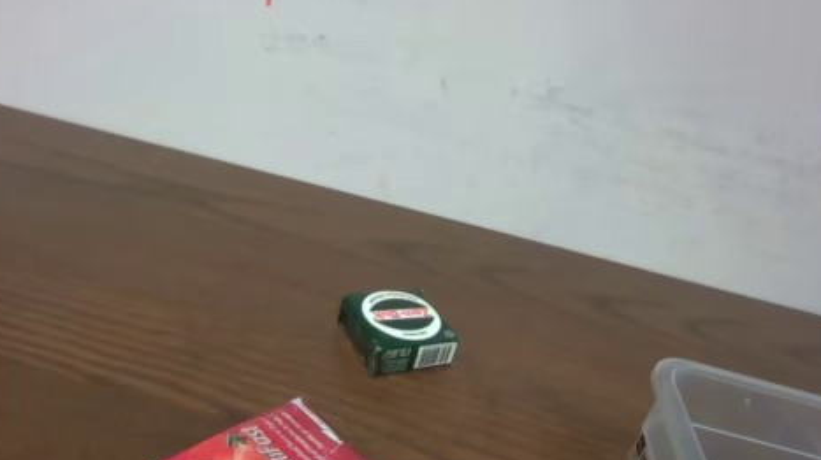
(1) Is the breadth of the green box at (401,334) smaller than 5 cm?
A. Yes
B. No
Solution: B. No
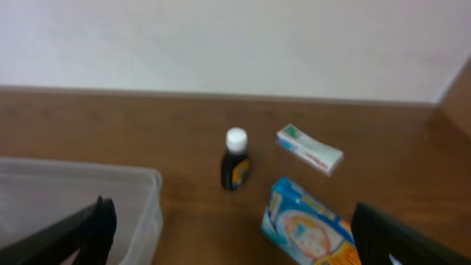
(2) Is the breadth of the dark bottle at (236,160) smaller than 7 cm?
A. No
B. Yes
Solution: B. Yes
